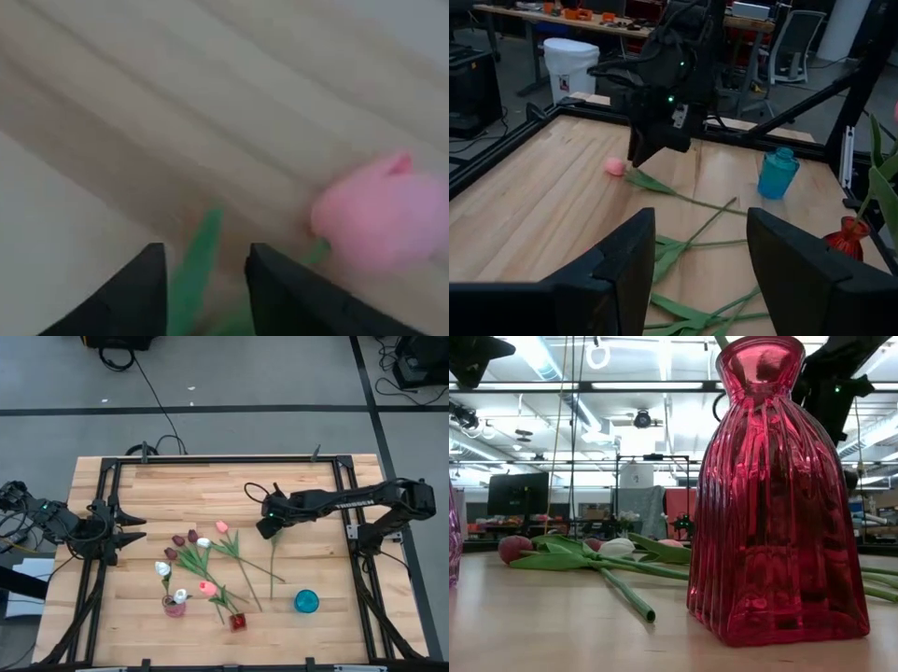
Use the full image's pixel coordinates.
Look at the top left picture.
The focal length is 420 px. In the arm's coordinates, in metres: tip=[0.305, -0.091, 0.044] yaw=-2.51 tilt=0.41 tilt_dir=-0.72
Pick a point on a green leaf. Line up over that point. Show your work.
Green leaf: at (193, 257)
Where the gripper would land: (211, 241)
Error right in the image: about -0.007 m
Error up in the image: about -0.006 m
Image right, in the arm's axes = (cos(yaw), sin(yaw)) = (cos(-2.51), sin(-2.51)) = (-0.807, -0.590)
Image up, in the arm's axes = (-sin(yaw), cos(yaw)) = (0.590, -0.807)
Move = error right * image right + error up * image up = -0.007 * (-0.807, -0.590) + (-0.006) * (0.590, -0.807) = (0.002, 0.009) m
Goal = tip + move = (0.305, -0.091) + (0.002, 0.009) = (0.307, -0.082) m
Length of the move = sqrt(0.002^2 + 0.009^2) = 0.009 m
Lined up to begin with (within 0.02 m)? 0.009 < 0.02, so yes
